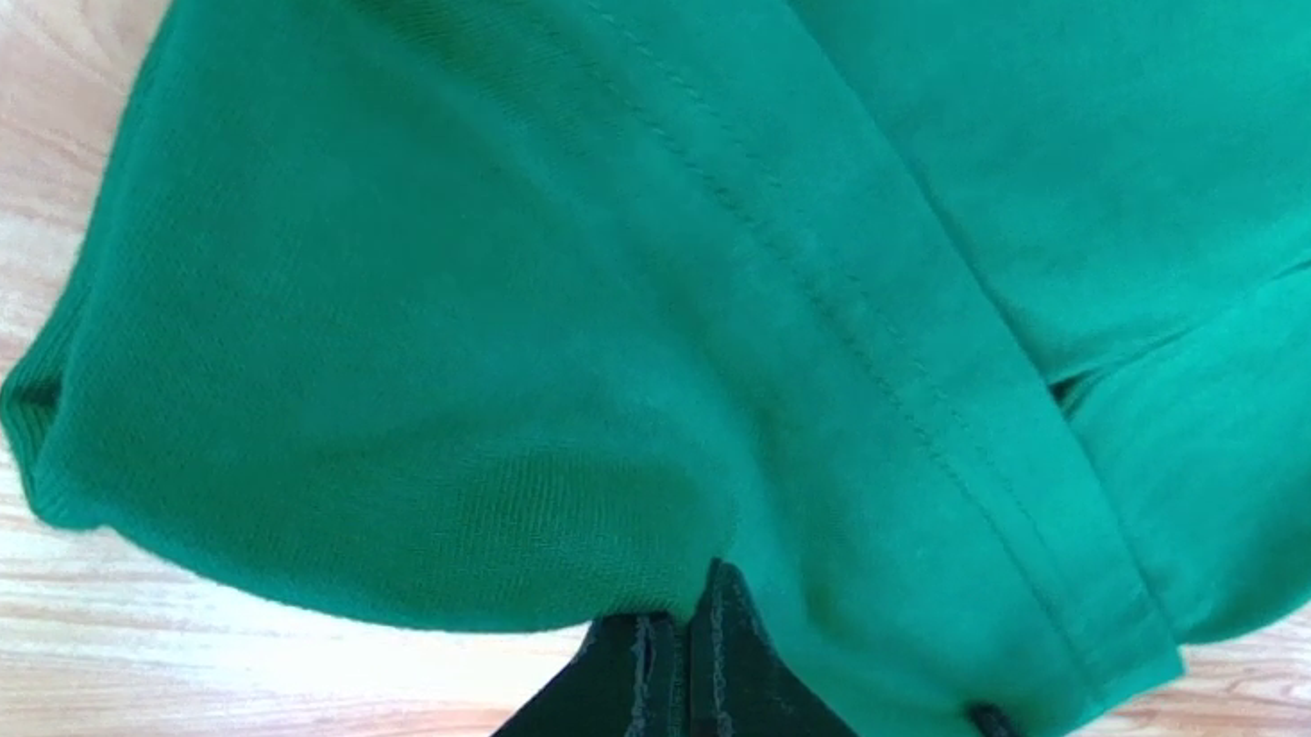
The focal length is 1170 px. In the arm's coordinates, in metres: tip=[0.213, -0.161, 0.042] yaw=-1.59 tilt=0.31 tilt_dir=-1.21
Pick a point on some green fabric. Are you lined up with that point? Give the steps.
Green fabric: at (725, 127)
Going straight down, the gripper lands at: (651, 497)
Error right in the image ≈ 0.014 m
Error up in the image ≈ 0.046 m
Image right, in the arm's axes = (cos(yaw), sin(yaw)) = (cos(-1.59), sin(-1.59)) = (-0.019, -1.000)
Image up, in the arm's axes = (-sin(yaw), cos(yaw)) = (1.000, -0.019)
Move = error right · image right + error up · image up = 0.014 · (-0.019, -1.000) + 0.046 · (1.000, -0.019) = (0.046, -0.015) m
Goal = tip + move = (0.213, -0.161) + (0.046, -0.015) = (0.259, -0.176) m
Length of the move = √(0.046² + (-0.015)²) = 0.048 m
Lined up (within 0.02 m)? 0.048 ≥ 0.02, so no
